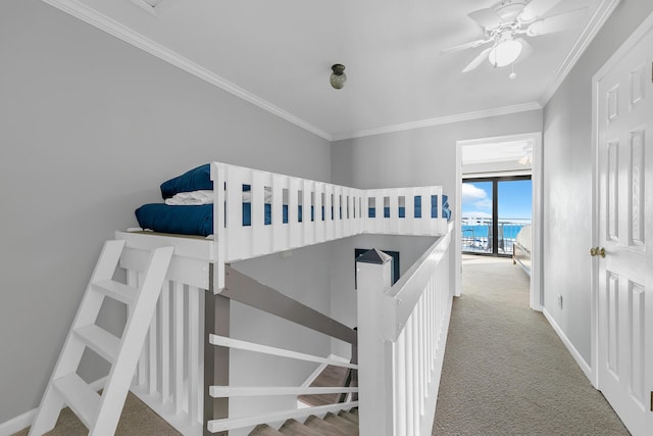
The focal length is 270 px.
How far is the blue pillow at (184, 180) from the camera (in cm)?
137.2
